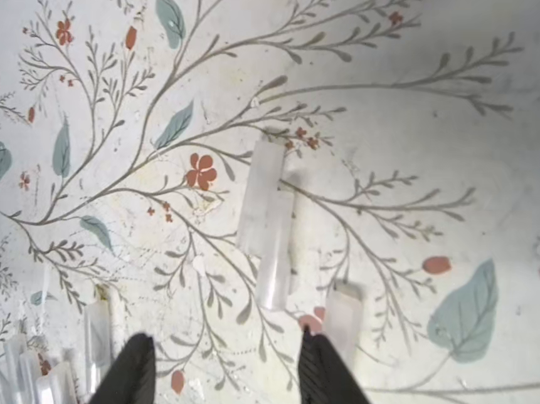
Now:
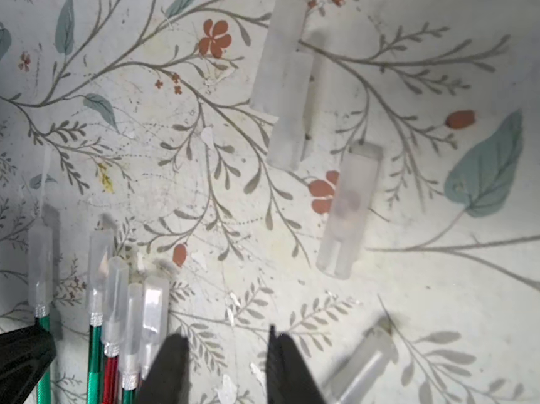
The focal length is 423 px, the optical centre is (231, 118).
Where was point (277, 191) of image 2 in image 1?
[268, 323]
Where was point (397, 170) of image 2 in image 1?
[381, 310]
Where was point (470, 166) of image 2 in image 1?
[450, 311]
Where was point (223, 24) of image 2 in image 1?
[208, 159]
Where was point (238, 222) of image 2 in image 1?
[232, 352]
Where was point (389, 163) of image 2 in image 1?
[372, 303]
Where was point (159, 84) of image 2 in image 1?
[151, 211]
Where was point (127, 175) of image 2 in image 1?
[123, 298]
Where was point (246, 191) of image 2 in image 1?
[238, 322]
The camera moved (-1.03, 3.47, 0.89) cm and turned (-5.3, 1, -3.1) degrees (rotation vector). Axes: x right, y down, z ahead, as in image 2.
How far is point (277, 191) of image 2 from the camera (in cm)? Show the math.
In image 1: (268, 323)
Lens distortion: small, but non-square pixels can throw off triangulation
Depth by eye ≈ 16.8 cm
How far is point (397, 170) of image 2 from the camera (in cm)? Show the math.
In image 1: (381, 310)
Lens distortion: small, but non-square pixels can throw off triangulation
Depth by eye ≈ 14.4 cm
